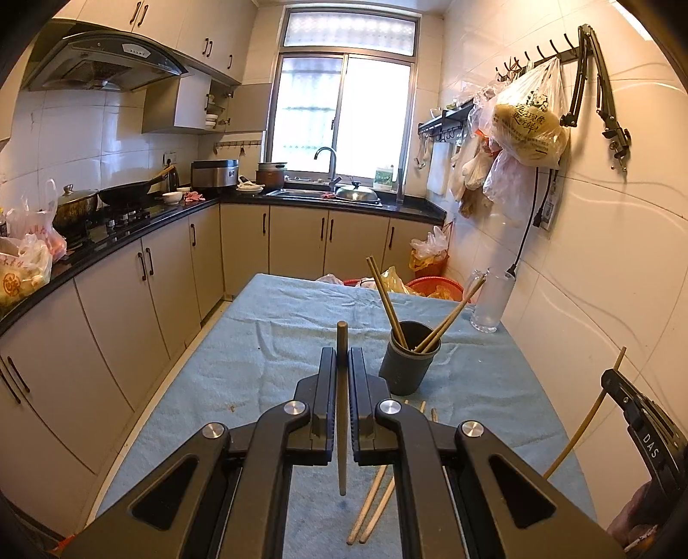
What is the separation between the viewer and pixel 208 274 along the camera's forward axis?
156.2cm

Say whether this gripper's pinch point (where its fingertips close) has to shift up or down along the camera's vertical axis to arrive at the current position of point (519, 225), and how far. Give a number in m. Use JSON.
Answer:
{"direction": "up", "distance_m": 0.228}

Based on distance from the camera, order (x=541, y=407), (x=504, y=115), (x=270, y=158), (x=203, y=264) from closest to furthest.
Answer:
1. (x=541, y=407)
2. (x=504, y=115)
3. (x=203, y=264)
4. (x=270, y=158)

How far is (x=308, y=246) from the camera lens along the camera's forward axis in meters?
1.65

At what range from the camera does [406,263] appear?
5.457 ft

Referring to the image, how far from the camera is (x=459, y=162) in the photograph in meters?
1.16

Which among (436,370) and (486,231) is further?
(486,231)

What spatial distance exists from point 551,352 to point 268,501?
77.4 centimetres

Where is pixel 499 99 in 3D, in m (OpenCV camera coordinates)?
(0.428, -0.512, 0.490)

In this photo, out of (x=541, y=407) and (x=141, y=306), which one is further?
(x=141, y=306)

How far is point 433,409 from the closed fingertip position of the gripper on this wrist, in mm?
332

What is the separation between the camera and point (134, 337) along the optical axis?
87.3cm

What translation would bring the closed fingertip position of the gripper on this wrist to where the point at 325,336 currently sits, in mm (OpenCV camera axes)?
(-33, 67, 394)

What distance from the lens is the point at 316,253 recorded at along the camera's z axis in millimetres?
1674

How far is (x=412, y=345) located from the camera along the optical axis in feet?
1.40

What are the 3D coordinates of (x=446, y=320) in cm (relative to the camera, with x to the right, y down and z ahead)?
(16.3, 5.4, 39.2)

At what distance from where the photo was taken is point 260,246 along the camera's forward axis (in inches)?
65.72

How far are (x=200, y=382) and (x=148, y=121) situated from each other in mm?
1731

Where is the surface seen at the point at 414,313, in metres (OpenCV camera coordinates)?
(0.181, 0.068, 0.650)

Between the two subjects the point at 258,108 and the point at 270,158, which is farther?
the point at 270,158

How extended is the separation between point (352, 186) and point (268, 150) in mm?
864

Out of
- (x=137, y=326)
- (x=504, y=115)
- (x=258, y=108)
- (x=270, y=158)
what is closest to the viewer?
(x=504, y=115)

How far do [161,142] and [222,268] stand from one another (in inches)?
42.68

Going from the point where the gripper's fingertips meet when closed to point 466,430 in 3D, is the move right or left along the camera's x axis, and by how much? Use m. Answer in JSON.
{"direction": "right", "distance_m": 0.035}

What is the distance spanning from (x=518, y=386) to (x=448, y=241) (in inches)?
44.40

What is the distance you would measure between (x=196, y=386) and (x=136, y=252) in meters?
0.85

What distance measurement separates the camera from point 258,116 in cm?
175.2
